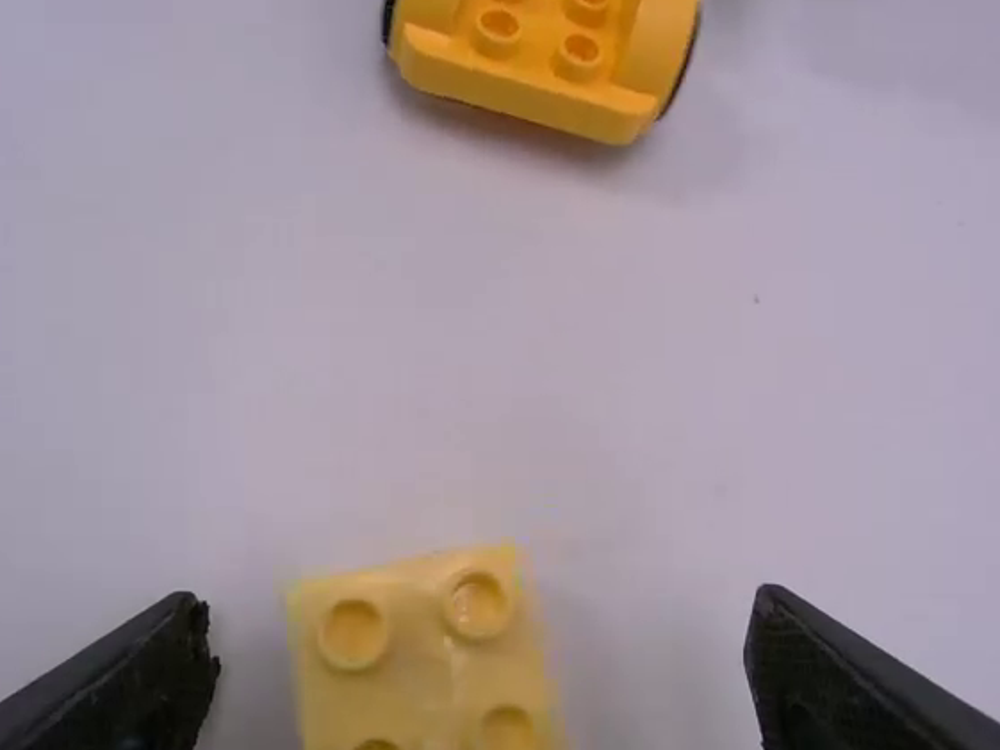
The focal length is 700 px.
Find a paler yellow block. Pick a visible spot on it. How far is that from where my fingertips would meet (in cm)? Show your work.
Where the fingertips would meet: at (479, 629), depth ~ 9.5 cm
Paler yellow block: at (426, 693), depth ~ 8.8 cm
Ahead = object depth - fingertip depth = 8.8 - 9.5 = -0.7 cm
Right of the fingertips ~ -0.7 cm
Down from the fingertips ~ 0.6 cm
Total distance = sqrt(ahead**2 + right**2 + down**2) = sqrt((-0.7)**2 + (-0.7)**2 + 0.6**2) = 1.2 cm
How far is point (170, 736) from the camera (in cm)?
8.4
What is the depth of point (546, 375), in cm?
13.0
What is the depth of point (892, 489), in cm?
13.5
